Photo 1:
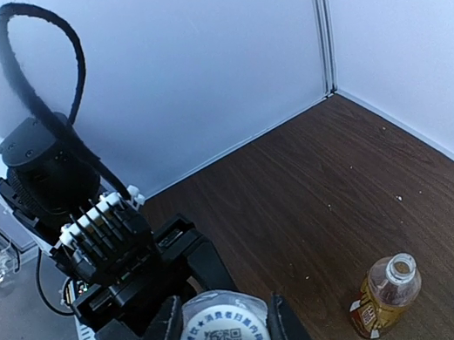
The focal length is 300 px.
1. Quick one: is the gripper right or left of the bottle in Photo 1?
left
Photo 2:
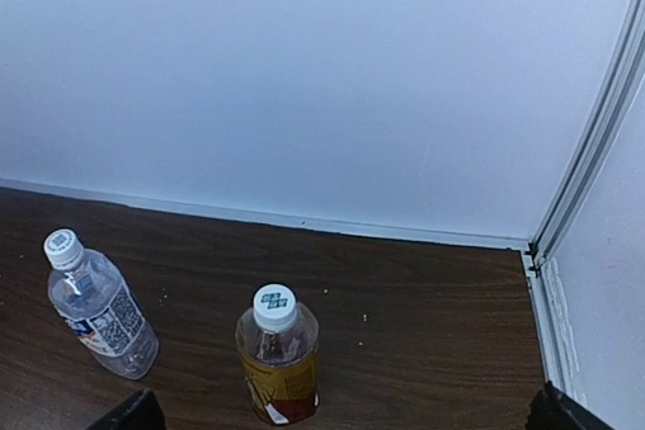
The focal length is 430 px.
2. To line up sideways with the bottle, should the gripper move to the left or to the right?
left
